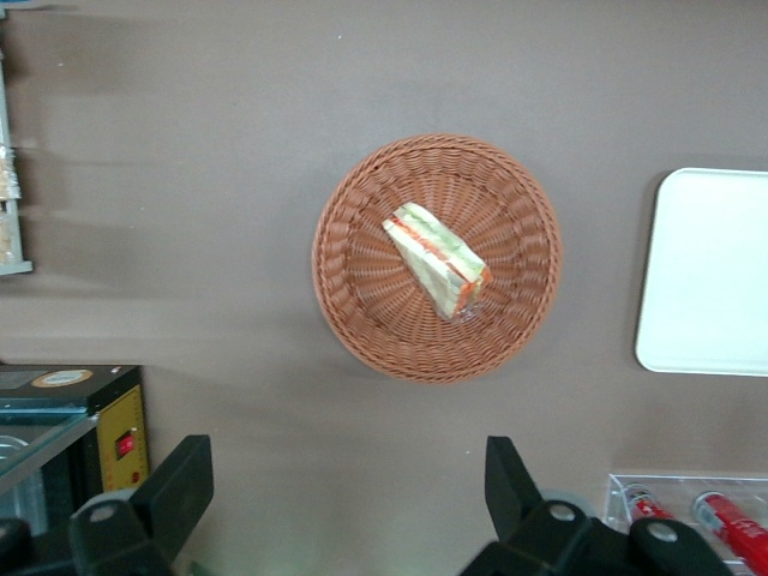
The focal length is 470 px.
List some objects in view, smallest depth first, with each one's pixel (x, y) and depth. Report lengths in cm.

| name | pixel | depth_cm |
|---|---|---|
| black and yellow machine | [70, 436] | 47.9 |
| wrapped sandwich | [444, 265] | 48.9 |
| red soda can | [745, 538] | 56.9 |
| light gray rack | [12, 261] | 57.4 |
| round wicker basket | [366, 294] | 59.5 |
| white tray | [705, 305] | 61.1 |
| red soda can | [641, 502] | 61.4 |
| clear plastic container | [676, 493] | 64.9 |

